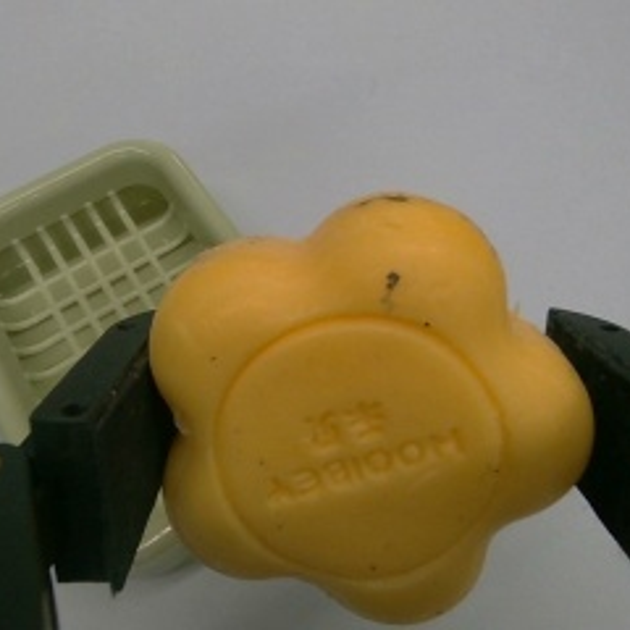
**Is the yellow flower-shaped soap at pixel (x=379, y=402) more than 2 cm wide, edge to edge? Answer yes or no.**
yes

